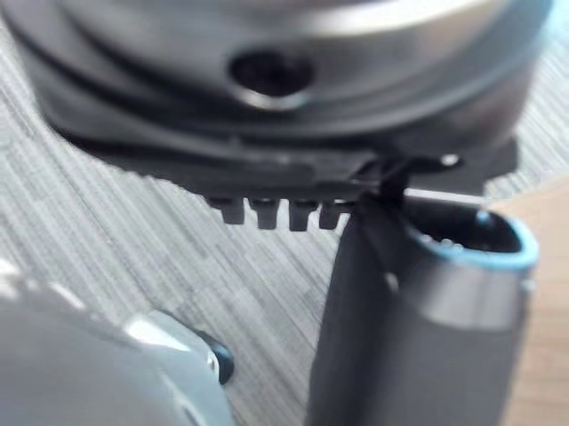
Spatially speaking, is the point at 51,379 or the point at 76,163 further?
the point at 76,163

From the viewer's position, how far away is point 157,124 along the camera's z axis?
44 millimetres

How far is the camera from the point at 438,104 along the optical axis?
4.3 centimetres

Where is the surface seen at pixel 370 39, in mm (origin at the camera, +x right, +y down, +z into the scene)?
(10, -27, 38)

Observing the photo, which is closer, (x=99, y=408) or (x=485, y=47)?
(x=485, y=47)

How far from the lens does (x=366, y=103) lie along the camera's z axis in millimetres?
43

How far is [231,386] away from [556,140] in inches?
49.98

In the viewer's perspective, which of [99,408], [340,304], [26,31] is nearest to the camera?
[26,31]

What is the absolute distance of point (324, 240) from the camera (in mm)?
637

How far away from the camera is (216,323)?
20.67 inches

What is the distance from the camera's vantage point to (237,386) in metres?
0.517

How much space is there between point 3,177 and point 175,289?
38.5cm

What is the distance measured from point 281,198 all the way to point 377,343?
0.052m

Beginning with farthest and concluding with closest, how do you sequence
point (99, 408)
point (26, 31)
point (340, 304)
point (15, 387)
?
point (99, 408) > point (15, 387) > point (340, 304) > point (26, 31)

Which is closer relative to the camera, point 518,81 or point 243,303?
point 518,81

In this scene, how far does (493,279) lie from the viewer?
1.52 inches

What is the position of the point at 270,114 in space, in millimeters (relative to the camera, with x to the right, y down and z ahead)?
(-4, -19, 44)

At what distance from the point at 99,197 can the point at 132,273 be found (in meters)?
0.166

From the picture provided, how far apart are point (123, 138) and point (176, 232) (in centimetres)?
53.9

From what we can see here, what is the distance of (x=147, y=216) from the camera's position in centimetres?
53.1

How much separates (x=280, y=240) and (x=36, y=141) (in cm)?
52.5

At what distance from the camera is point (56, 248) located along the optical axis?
1.577 ft

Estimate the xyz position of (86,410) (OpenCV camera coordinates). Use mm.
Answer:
(-104, 90, 130)
